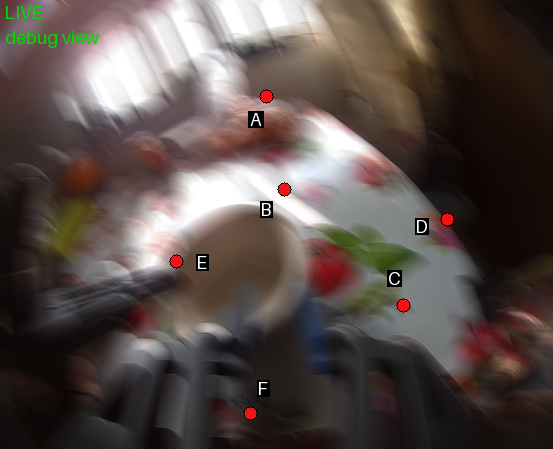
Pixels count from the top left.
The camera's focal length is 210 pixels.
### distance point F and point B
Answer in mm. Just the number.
282

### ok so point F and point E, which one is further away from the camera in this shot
point E

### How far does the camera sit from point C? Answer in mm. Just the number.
149

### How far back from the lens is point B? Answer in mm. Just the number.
309

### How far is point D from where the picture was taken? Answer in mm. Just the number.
531

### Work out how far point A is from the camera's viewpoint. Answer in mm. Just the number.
615

